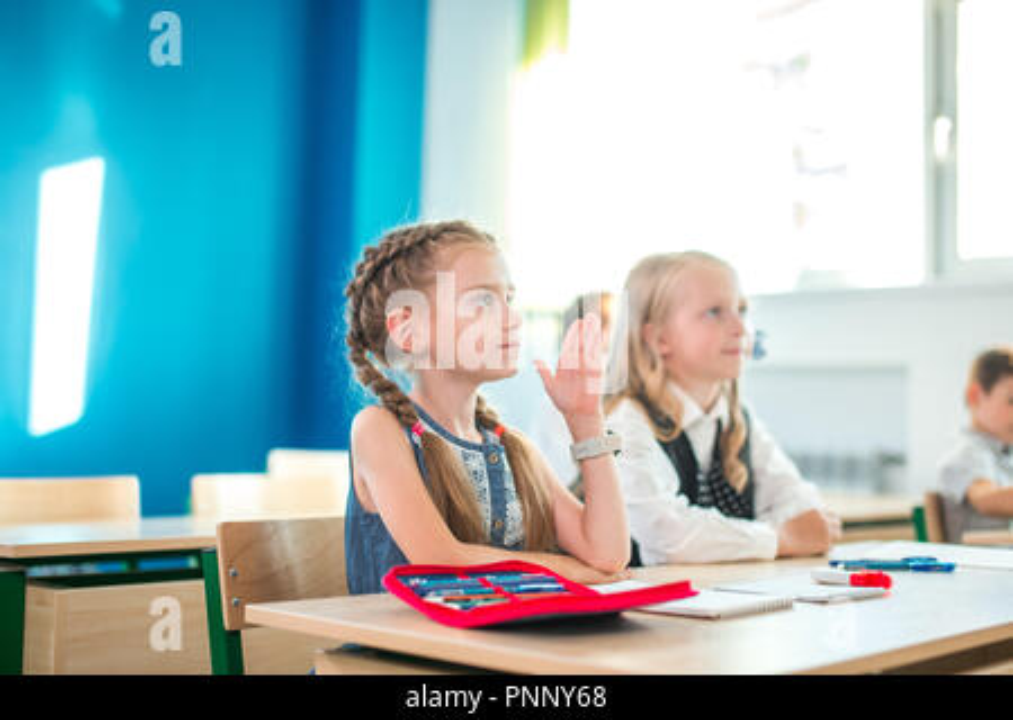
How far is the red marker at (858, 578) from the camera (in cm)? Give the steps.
Opposite edges: (813, 576), (893, 580)
Real size parallel to the image plane ≈ 10.3 cm
Apparent size = √((893 - 813)² + (580 - 576)²) = 80 px
Focal length ≈ 1180 px
Depth = focal length × real size / apparent size = 1180 × 10.3 / 80 = 151.9 cm
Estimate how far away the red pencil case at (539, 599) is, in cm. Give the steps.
Opposite edges: (395, 598), (693, 586)
Real size parallel to the image plane ≈ 30.5 cm
Apparent size = √((693 - 395)² + (598 - 586)²) = 298 px
Depth = focal length × real size / apparent size = 1180 × 30.5 / 298 = 120.8 cm
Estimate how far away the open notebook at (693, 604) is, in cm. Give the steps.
Opposite edges: (592, 588), (787, 608)
Real size parallel to the image plane ≈ 21.2 cm
Apparent size = √((787 - 592)² + (608 - 588)²) = 196 px
Depth = focal length × real size / apparent size = 1180 × 21.2 / 196 = 127.6 cm
